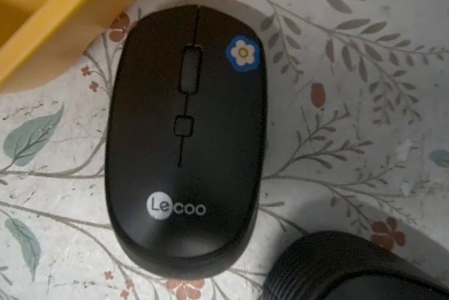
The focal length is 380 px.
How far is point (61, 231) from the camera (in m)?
0.166
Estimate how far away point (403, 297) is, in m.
0.139
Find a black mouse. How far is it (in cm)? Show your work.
Position in the image: (190, 103)
Opposite edges: (107, 133), (263, 150)
Apparent size = sqrt((263 - 107)**2 + (150 - 133)**2) = 157 px
True size ~ 5.7 cm
Distance from the camera = focal length * true size / apparent size = 380 * 5.7 / 157 = 13.8 cm
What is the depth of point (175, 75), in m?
0.138
